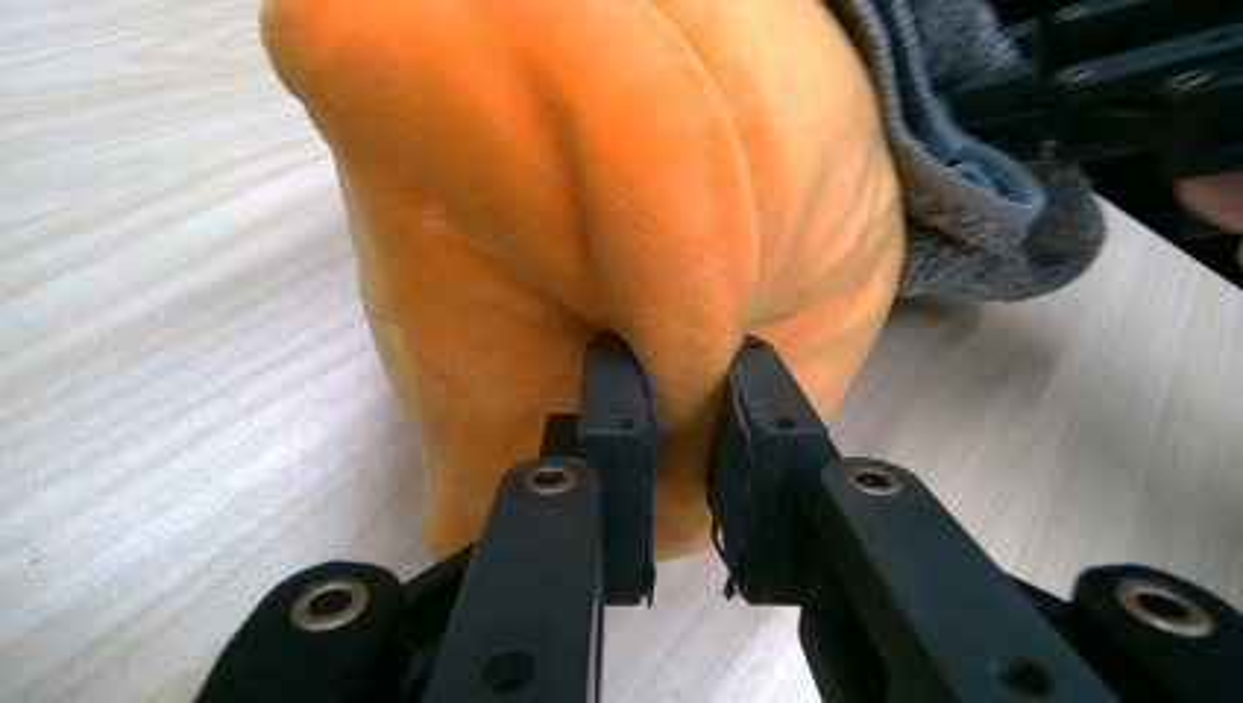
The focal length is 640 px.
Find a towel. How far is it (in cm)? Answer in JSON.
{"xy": [968, 188], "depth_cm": 14.6}
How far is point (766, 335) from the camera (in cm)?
10.6
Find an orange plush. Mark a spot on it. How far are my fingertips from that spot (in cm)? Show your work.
Where the fingertips would meet: pixel (675, 393), depth ≈ 11.4 cm
Orange plush: pixel (587, 177), depth ≈ 9.1 cm
Ahead = object depth − fingertip depth = 9.1 − 11.4 = -2.3 cm
Right of the fingertips ≈ -1.4 cm
Down from the fingertips ≈ -3.2 cm
Straight-line distance = √(ahead² + right² + down²) = √((-2.3)² + (-1.4)² + (-3.2)²) = 4.2 cm
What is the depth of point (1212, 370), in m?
0.28
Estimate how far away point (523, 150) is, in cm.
9.4
